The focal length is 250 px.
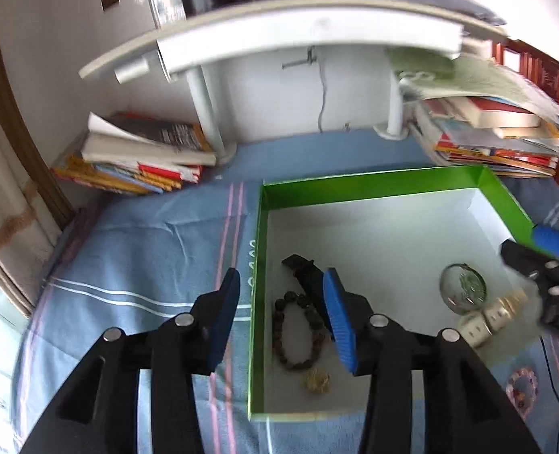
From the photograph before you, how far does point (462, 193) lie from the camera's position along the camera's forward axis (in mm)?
246

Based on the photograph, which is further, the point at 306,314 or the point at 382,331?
the point at 306,314

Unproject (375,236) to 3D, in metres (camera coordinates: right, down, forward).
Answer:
(0.108, 0.012, 0.264)

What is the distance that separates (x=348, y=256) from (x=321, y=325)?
0.082 meters

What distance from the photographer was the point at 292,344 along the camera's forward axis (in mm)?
199

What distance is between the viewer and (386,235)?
263mm

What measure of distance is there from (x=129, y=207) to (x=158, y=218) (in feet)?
0.260

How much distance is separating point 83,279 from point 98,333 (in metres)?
0.107

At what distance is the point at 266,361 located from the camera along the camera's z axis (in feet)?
0.524

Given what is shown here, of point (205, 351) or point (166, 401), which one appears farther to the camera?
point (205, 351)

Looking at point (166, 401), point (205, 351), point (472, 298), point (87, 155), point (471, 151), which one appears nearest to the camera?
point (166, 401)

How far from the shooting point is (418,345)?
0.066m

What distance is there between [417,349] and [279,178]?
0.341 m

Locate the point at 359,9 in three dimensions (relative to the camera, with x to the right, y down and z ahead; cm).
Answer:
(5.7, -15.1, 11.6)

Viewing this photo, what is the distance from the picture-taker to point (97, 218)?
0.374 meters

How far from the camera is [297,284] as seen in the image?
24.0cm

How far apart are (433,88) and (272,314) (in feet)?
0.912

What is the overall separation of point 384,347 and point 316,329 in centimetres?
15.0

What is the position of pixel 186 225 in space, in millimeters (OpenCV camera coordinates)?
(-128, -1, 324)

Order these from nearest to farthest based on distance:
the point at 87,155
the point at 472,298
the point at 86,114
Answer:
the point at 472,298, the point at 87,155, the point at 86,114

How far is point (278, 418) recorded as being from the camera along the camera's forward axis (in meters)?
0.104

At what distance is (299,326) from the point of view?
0.210m

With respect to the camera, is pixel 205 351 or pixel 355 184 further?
pixel 355 184
